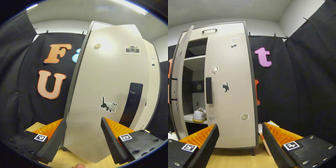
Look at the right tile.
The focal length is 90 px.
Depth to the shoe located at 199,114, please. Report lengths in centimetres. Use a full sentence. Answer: The shoe located at 199,114 lies at roughly 44.4 cm from the camera.
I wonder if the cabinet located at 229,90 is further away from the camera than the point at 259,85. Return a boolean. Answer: False
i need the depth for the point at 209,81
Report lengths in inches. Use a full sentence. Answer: Along the camera's viewing axis, the point at 209,81 is 16.4 in out.
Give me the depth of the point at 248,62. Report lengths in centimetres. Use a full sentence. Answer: The point at 248,62 lies at roughly 49.6 cm from the camera.
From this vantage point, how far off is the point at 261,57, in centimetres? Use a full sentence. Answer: The camera is separated from the point at 261,57 by 102.8 cm.
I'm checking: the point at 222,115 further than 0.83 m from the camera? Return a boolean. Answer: False
